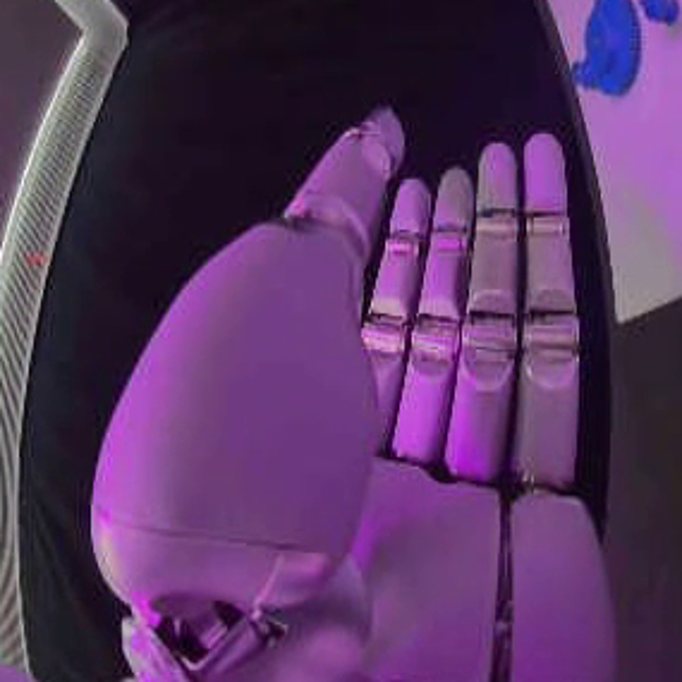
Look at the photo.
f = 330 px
1. Estimate the distance between the camera and point (463, 44).
Around 526 mm.
2. I want to know how far point (410, 89) is from the camera.
Around 557 mm.
3. please estimate depth for point (77, 285)
Around 900 mm.
4. Between point (470, 101) and point (360, 15), which is at greater depth?
Point (360, 15).
5. From the camera's viewpoint, is point (381, 53) closer in than point (82, 319)? Write 1 for yes and 0 for no.
1
